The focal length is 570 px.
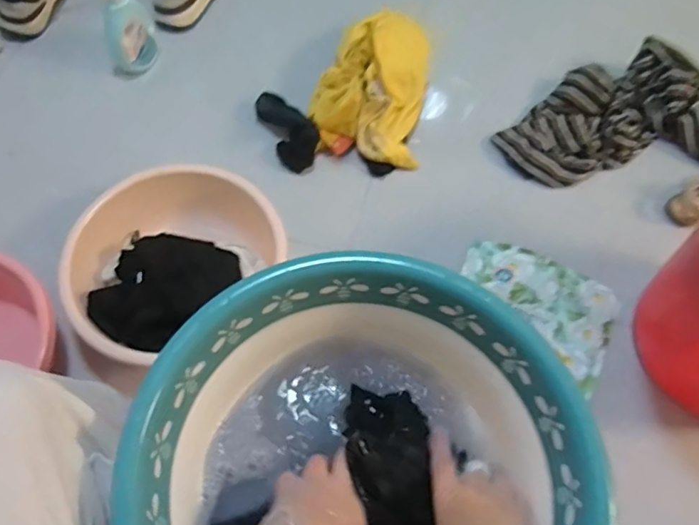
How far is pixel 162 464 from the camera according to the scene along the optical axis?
461mm

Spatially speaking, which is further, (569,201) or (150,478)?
(569,201)

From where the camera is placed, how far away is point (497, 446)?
63.9 cm

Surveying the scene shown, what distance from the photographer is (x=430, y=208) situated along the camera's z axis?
1027 millimetres

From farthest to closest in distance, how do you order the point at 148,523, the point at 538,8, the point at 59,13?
the point at 538,8 > the point at 59,13 > the point at 148,523

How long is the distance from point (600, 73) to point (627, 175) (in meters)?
0.206

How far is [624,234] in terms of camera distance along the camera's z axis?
0.972 metres

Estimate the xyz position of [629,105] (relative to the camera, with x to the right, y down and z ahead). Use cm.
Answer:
(51.6, -28.9, 106.6)

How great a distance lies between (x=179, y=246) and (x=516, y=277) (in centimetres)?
52.3

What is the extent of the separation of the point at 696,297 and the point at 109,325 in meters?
0.785

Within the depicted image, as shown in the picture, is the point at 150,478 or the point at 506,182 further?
the point at 506,182

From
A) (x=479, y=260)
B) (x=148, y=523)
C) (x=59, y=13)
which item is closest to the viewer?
(x=148, y=523)

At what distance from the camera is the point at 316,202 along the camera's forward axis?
103.3 cm

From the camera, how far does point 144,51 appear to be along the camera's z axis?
111.5 cm

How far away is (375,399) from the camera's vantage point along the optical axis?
541 millimetres

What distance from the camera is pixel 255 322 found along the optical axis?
1.727ft

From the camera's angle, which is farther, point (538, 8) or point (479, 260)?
point (538, 8)

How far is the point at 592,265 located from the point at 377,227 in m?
0.366

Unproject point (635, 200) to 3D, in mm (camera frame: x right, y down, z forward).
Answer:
(497, -107, 1004)

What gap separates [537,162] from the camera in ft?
3.343

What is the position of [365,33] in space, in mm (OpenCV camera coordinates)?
(30, -441, 1097)

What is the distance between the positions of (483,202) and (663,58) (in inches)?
17.29

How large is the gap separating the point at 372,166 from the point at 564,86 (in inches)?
16.25
